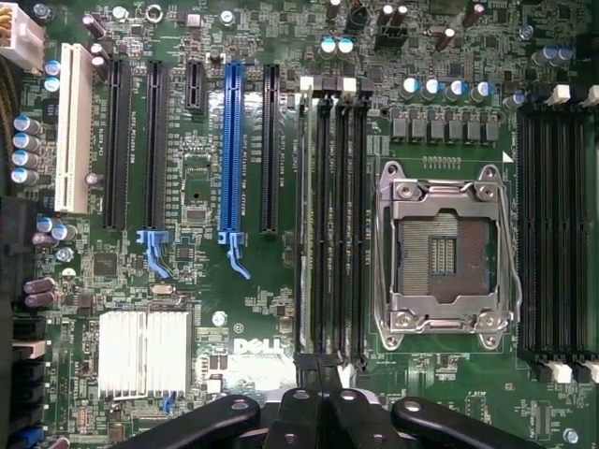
Query: Say the depth of the processor socket seen at 447,244. Give it in inches. A rough figure will do. Number only.
Result: 8
Query: Tell me the distance from the viewpoint to the silver heat sink seen at 143,354. Give it in inches. A rough figure will do. Number only.
Result: 7
Query: Can you tell how far the point at 501,405 is from the camera (inches)? A rough figure will do. Number only.
Result: 8
Query: So how far away from us is the point at 29,244 in this picture (inches)? A rough figure will do. Number only.
Result: 7
Query: How far away does the point at 372,288 sit from the point where this was shot (inches)? A rough figure will do. Number only.
Result: 8
Query: Give me the range from the camera to the point at 321,49. Give it in inches. A rough figure will do. Number only.
Result: 8
Query: how far away is the point at 140,214 from the camera in this shot
Give it in inches. A rough figure will do. Number only.
Result: 8
Query: So how far is the processor socket seen at 447,244 from the silver heat sink seen at 143,354 (inches)? A rough figure will do. Number only.
Result: 7
